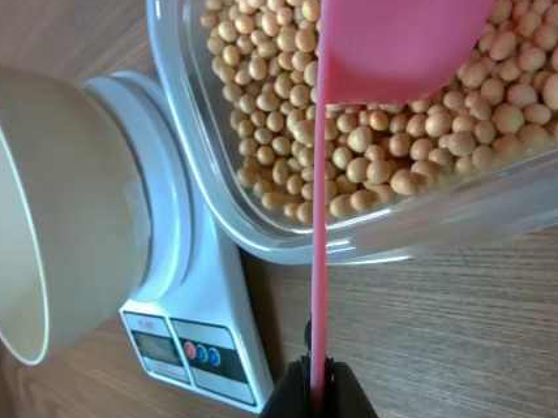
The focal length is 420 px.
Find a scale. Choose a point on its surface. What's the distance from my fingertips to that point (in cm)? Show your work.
Where the fingertips would meet: at (319, 383), depth ≈ 9.5 cm
Scale: at (187, 311), depth ≈ 26.5 cm
Ahead = object depth - fingertip depth = 26.5 - 9.5 = 17.0 cm
Right of the fingertips ≈ -8.3 cm
Down from the fingertips ≈ 1.7 cm
Straight-line distance = sqrt(ahead^2 + right^2 + down^2) = sqrt(17.0^2 + (-8.3)^2 + 1.7^2) = 19.0 cm
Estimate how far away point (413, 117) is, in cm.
15.6
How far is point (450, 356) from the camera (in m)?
0.177
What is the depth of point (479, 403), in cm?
17.4
